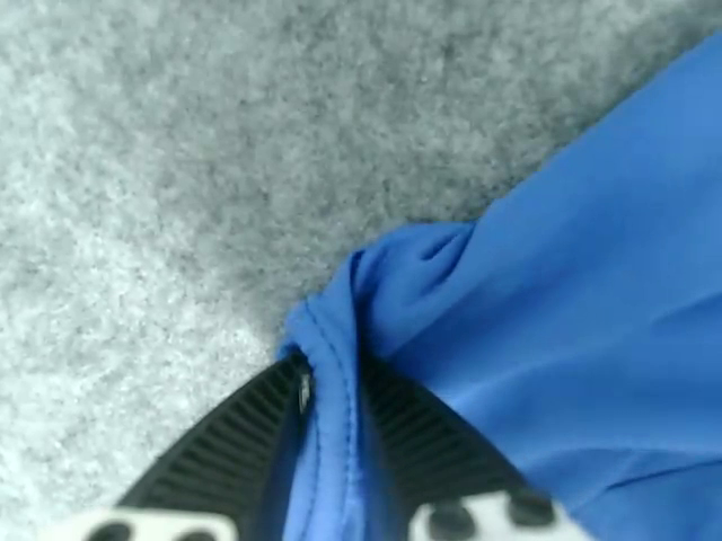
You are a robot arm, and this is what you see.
> How much farther off is the spot at pixel (73, 431) than the spot at pixel (32, 209) in centimeters? Reply in plain English.
The depth of the spot at pixel (73, 431) exceeds that of the spot at pixel (32, 209) by 2.2 cm.
> Of the spot at pixel (615, 451) and the spot at pixel (375, 20), which sits deeper in the scene? Reply in plain English.
From the camera's viewpoint, the farther of the spot at pixel (615, 451) and the spot at pixel (375, 20) is the spot at pixel (615, 451).
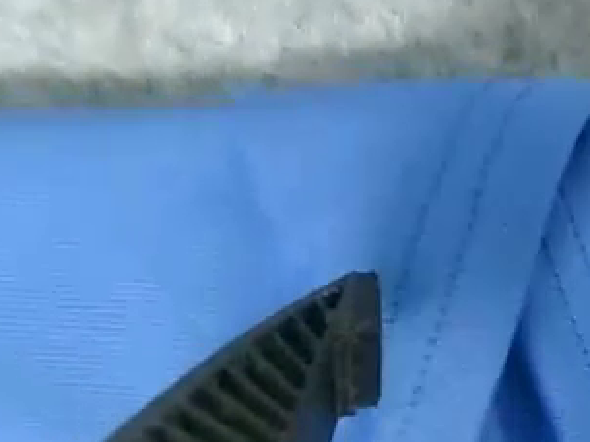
> Of the spot at pixel (239, 423) and the spot at pixel (484, 221), which sits deeper in the scene? Reply in plain English.
From the camera's viewpoint, the farther of the spot at pixel (239, 423) and the spot at pixel (484, 221) is the spot at pixel (484, 221).
